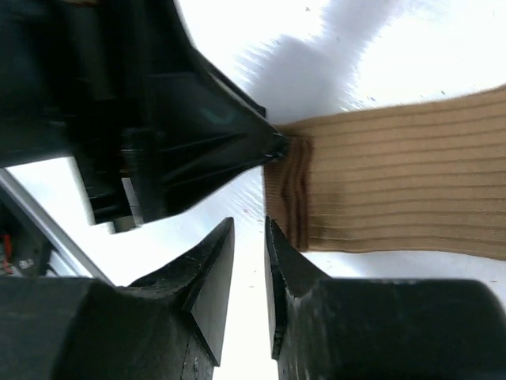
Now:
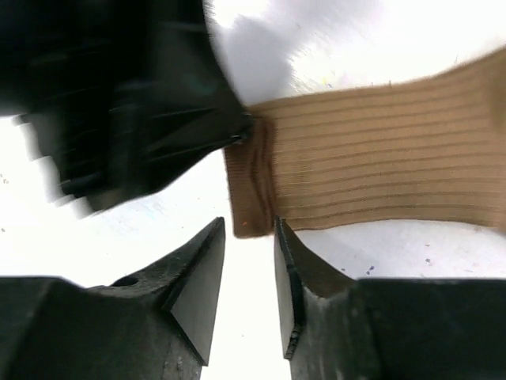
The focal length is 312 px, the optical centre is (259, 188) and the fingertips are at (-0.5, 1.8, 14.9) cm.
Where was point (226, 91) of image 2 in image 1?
[249, 118]
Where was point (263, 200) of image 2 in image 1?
[295, 219]
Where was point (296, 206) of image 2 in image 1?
[329, 226]
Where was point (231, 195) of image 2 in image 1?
[266, 212]
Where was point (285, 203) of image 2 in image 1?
[317, 223]
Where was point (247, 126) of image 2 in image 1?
[282, 145]
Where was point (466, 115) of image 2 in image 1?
out of view
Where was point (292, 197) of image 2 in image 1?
[325, 217]
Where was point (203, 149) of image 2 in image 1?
[236, 169]
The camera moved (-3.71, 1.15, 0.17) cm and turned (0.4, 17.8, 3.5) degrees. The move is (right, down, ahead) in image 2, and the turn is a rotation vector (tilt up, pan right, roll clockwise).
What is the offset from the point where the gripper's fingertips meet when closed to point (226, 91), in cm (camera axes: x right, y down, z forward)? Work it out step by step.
Match in image 1: (249, 118)
Lens distortion: small
Corrected for the turn = (249, 118) rotated by (-0.4, -17.8, -3.5) degrees = (143, 120)
Disparity in x = 143 - 226 = -83 px
Pixels from centre = 143 - 259 = -116 px
Depth = (focal length * move right - pixels from centre * move ahead) / disparity = (312 * (-3.71) - (-116) * 0.17) / (-83) = (-1157.52 - (-19.72)) / (-83) = -1137.8 / (-83) = 13.7 cm
Right of the camera = (x - centre x) * depth / focal length = (226 - 259) * 13.7 / 312 = -1.4 cm
Down from the camera = (y - centre y) * depth / focal length = (91 - 188) * 13.7 / 312 = -4.3 cm
Offset = (right, down, depth) - fingertips = (-1.4, -4.3, 13.7) - (-0.5, 1.8, 14.9) = (-0.9, -6.1, -1.2) cm
If I closed now, would that point be between the fingertips? no
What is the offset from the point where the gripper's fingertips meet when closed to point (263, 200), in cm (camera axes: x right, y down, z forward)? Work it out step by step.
Match in image 1: (295, 219)
Lens distortion: small
Corrected for the turn = (295, 219) rotated by (-0.4, -17.8, -3.5) degrees = (199, 222)
Disparity in x = 199 - 263 = -64 px
Pixels from centre = 199 - 259 = -60 px
Depth = (focal length * move right - pixels from centre * move ahead) / disparity = (312 * (-3.71) - (-60) * 0.17) / (-64) = (-1157.52 - (-10.2)) / (-64) = -1147.32 / (-64) = 17.9 cm
Right of the camera = (x - centre x) * depth / focal length = (263 - 259) * 17.9 / 312 = 0.2 cm
Down from the camera = (y - centre y) * depth / focal length = (200 - 188) * 17.9 / 312 = 0.7 cm
Offset = (right, down, depth) - fingertips = (0.2, 0.7, 17.9) - (-0.5, 1.8, 14.9) = (0.7, -1.1, 3.0) cm
If I closed now, would that point be between the fingertips? no
